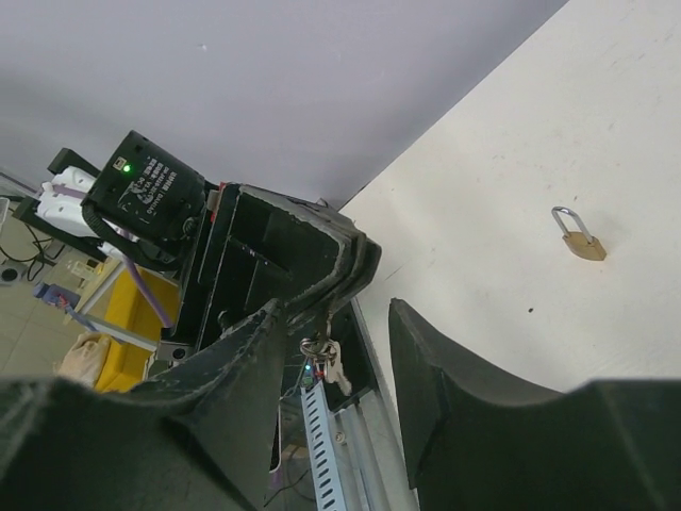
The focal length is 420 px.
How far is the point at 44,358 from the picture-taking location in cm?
239.8

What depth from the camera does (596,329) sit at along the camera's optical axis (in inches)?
13.32

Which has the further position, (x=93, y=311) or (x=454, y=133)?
(x=93, y=311)

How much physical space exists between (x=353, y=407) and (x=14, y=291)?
284.5 centimetres

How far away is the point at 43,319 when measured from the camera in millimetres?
2516

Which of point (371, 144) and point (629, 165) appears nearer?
point (629, 165)

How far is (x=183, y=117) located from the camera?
645mm

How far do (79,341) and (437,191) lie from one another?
2606 mm

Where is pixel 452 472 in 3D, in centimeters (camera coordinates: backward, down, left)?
(-6.6, 3.4, -1.8)

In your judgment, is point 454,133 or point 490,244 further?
point 454,133

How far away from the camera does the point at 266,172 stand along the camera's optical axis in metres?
0.734

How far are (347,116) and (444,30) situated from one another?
200 millimetres

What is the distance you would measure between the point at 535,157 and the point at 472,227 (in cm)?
10.7

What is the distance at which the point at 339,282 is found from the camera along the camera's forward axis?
136 mm

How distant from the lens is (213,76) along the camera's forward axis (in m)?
0.617

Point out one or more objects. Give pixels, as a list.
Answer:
- key [331,362]

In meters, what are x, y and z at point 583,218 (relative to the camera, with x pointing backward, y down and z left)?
(-0.397, -0.038, -0.233)

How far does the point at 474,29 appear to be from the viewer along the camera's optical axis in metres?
0.656
